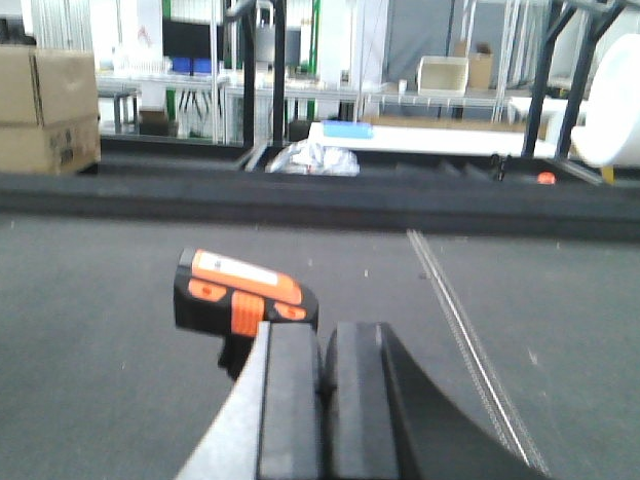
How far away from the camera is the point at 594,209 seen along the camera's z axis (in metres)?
0.959

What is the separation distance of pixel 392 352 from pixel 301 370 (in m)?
0.019

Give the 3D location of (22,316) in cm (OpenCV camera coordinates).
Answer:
(-35.9, 9.1, 62.7)

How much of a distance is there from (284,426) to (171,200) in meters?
0.931

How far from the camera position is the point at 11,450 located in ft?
1.395

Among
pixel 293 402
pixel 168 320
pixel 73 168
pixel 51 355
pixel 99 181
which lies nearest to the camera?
pixel 293 402

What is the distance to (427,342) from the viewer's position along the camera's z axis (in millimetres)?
614

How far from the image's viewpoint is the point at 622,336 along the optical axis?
0.645 meters

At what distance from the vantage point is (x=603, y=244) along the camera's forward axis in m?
0.957

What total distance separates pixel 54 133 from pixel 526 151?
159.1 cm

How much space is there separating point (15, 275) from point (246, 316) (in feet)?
1.820

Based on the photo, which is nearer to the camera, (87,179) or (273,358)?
(273,358)

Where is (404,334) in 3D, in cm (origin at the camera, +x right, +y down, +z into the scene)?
(10.2, 11.5, 62.6)

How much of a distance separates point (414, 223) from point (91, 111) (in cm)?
77.2

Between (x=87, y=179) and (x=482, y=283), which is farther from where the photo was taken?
(x=87, y=179)

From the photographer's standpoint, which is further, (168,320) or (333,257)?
(333,257)

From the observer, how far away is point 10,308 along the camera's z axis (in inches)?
25.28

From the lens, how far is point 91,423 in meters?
0.459

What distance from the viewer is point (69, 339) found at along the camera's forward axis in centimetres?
58.3

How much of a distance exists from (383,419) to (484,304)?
2.166ft

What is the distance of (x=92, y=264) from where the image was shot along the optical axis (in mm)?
775

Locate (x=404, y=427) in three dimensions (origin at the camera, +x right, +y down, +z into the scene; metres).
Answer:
(0.013, 0.029, 0.082)

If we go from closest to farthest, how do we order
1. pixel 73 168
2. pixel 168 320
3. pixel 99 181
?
pixel 168 320 → pixel 99 181 → pixel 73 168
